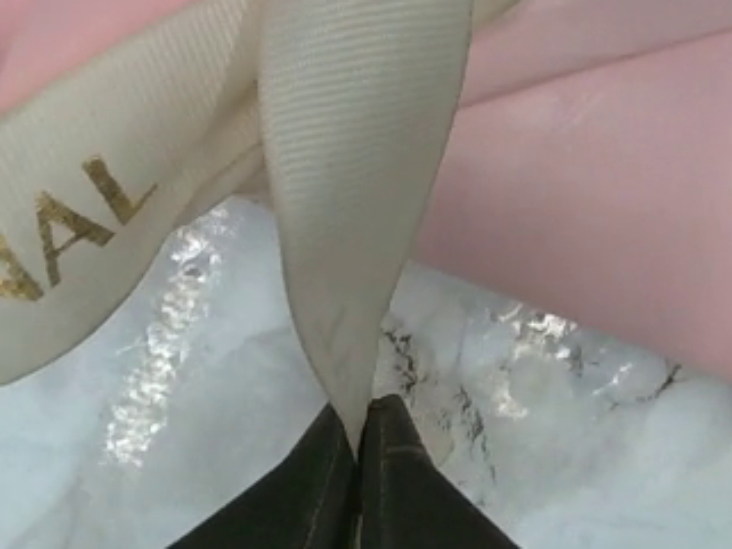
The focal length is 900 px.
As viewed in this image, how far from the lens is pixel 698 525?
205mm

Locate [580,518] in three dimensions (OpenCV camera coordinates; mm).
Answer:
(50, 57, 204)

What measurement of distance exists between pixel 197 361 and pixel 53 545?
0.185 feet

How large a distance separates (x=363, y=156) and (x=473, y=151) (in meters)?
0.030

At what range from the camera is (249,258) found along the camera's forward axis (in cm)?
18.9

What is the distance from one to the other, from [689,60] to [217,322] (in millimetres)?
111

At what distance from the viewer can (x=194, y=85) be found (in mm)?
103

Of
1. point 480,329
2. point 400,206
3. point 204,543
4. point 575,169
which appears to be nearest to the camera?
point 204,543

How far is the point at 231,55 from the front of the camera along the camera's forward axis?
10.4 centimetres

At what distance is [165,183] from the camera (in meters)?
0.106

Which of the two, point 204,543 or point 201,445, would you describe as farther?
point 201,445

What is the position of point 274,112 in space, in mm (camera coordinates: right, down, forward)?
(-10, -18, 100)

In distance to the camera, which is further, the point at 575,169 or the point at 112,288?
the point at 575,169

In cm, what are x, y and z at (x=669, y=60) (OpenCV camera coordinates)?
(4.3, -3.0, 12.4)

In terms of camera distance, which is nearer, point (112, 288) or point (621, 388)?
point (112, 288)

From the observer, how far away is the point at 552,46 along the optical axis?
0.120 metres

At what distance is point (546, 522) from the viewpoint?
204 millimetres

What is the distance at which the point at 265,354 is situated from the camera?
0.194m

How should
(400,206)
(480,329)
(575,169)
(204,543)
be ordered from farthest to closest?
(480,329), (575,169), (400,206), (204,543)

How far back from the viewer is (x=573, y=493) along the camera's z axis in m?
0.203

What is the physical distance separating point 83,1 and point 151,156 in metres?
0.021

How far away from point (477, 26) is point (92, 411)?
12.7 centimetres

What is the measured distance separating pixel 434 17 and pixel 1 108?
51 mm
